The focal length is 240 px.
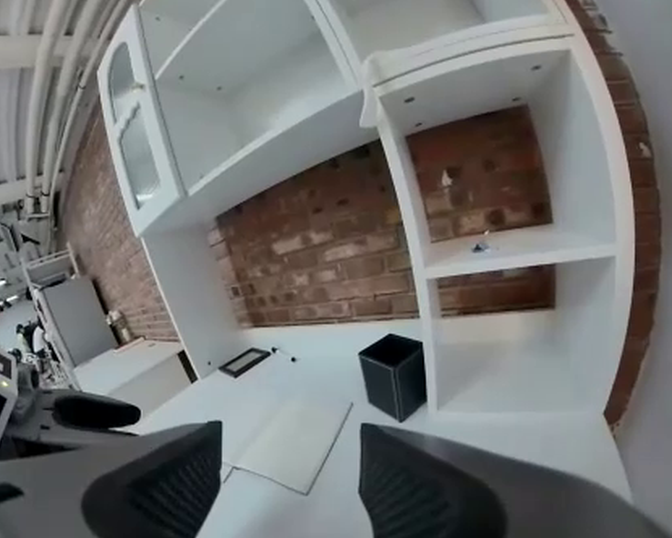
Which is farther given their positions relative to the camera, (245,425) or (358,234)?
(358,234)

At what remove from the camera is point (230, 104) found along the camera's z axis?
0.650 metres

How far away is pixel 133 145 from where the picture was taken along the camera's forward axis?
0.519 m

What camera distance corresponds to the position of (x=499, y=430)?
315 mm

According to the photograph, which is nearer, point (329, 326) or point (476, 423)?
point (476, 423)

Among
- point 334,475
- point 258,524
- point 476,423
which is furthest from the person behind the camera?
point 476,423

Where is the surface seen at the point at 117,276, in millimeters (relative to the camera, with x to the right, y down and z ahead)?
(-1790, -1, 1538)

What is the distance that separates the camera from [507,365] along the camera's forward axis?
44.1 centimetres

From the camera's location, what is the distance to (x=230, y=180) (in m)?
0.501

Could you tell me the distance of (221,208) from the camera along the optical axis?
2.335 ft

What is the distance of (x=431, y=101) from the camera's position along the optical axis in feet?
1.154

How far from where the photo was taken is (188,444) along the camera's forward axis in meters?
0.058

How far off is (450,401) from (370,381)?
153 mm

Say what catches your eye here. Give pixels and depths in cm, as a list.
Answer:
- notebook (293, 448): 36.4 cm

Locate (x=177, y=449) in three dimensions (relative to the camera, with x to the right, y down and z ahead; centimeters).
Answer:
(-4.7, 5.5, 5.2)

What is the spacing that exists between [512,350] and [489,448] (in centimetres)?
25.6

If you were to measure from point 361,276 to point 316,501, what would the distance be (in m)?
0.566

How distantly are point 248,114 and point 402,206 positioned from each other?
592 mm
